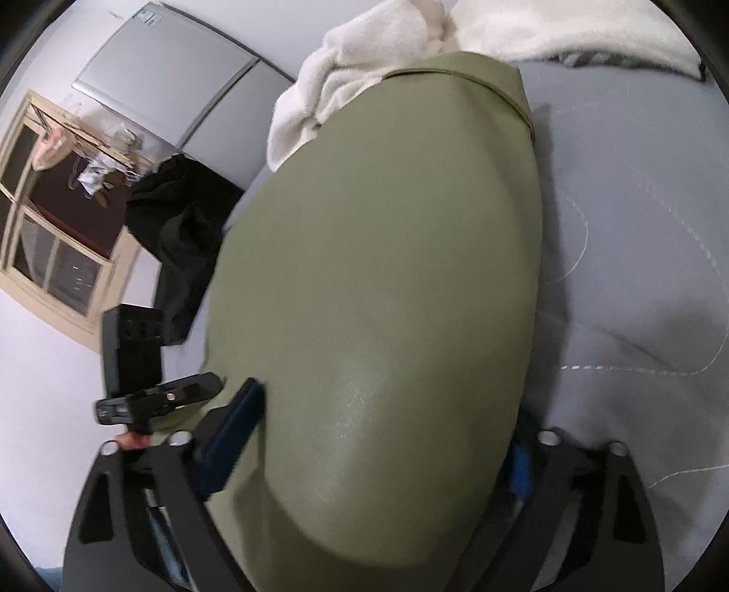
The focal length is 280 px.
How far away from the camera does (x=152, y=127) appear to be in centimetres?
69.0

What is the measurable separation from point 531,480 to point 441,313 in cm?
5.5

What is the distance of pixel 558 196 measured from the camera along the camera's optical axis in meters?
0.107

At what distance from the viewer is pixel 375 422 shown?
67 mm

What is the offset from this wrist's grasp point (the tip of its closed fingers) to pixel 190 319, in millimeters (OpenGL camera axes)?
(-375, 0, -399)

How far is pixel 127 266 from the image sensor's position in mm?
1230

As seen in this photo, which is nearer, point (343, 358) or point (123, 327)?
point (343, 358)

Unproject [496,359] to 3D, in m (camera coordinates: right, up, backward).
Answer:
(0.036, -0.015, -0.068)

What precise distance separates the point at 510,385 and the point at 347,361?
4.7cm

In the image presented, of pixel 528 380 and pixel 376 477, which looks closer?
pixel 376 477

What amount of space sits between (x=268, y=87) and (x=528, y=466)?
130.7 cm

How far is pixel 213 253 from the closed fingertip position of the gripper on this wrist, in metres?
0.583

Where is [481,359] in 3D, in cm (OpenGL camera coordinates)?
(3.1, -1.5, -6.8)

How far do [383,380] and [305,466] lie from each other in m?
0.039

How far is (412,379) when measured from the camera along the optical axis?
6.7 centimetres

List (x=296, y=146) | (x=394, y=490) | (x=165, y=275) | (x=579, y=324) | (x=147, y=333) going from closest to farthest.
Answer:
(x=394, y=490), (x=579, y=324), (x=147, y=333), (x=296, y=146), (x=165, y=275)

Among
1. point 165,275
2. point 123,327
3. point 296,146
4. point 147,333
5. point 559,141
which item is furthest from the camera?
point 165,275

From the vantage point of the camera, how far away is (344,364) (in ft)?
0.257

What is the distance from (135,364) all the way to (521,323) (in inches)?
11.37

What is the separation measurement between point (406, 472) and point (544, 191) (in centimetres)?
13.9

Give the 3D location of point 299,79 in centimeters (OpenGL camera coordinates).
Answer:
(-10.3, 36.5, -34.2)

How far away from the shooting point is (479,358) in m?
0.067

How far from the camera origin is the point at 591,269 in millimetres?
85

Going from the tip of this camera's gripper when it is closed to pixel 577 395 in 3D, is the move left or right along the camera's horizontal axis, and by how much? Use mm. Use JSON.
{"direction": "right", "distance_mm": 73}

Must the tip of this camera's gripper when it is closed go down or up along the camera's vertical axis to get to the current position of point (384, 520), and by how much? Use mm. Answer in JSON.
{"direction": "down", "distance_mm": 21}

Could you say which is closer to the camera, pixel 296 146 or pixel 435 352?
pixel 435 352

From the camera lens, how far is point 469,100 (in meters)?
0.089
